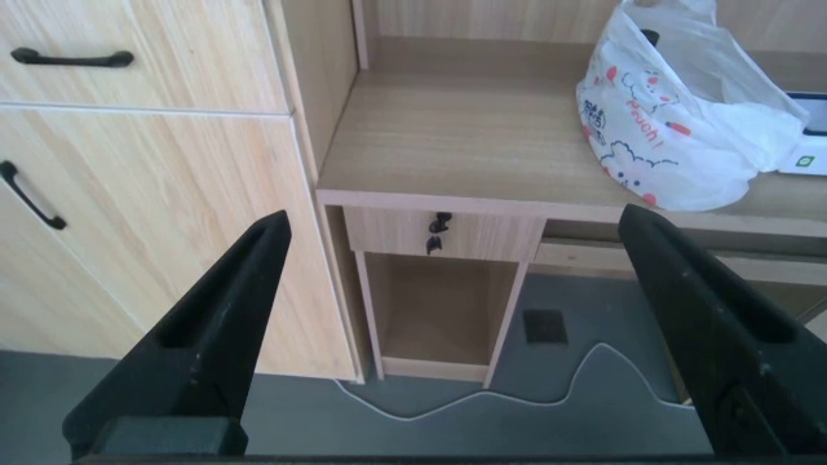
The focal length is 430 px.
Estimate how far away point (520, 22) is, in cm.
77.1
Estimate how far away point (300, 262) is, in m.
0.659
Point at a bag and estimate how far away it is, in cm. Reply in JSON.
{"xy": [685, 116], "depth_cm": 48.1}
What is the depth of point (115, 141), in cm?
50.7
